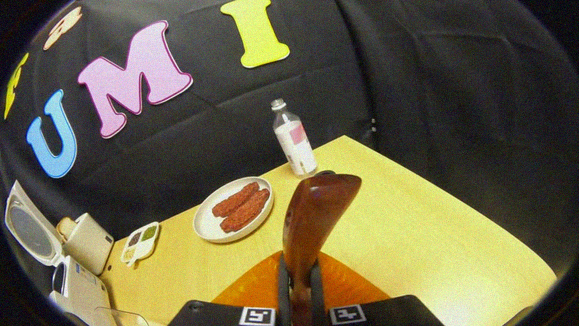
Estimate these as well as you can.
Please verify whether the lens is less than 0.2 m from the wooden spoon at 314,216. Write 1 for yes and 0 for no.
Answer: 1
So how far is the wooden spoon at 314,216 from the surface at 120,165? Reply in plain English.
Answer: Close to 0.70 m.
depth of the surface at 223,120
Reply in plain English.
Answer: It's about 0.59 m away.
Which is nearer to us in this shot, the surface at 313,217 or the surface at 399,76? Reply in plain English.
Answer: The surface at 313,217 is closer.
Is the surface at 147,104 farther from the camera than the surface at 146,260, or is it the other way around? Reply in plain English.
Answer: The surface at 147,104, I'd say.
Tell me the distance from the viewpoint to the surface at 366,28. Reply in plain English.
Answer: Approximately 0.55 m.
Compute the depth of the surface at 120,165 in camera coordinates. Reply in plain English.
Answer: Approximately 0.50 m.
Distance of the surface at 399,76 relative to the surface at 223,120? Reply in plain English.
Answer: The distance is about 0.62 m.
